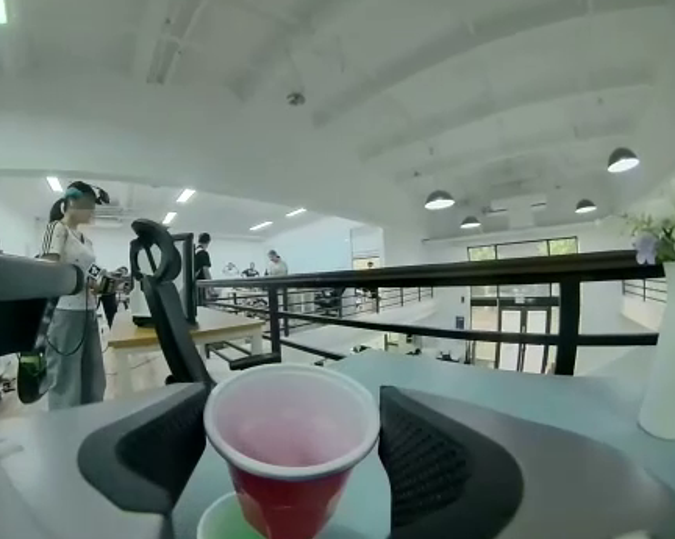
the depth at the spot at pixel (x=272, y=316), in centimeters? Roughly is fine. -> Roughly 143 cm.
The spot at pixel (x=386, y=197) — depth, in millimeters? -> 5804 mm, roughly.
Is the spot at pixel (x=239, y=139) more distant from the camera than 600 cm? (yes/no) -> no
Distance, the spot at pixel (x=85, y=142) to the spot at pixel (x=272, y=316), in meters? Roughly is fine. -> Best guess: 2.79 m.
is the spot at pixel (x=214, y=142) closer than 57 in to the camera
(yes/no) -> no
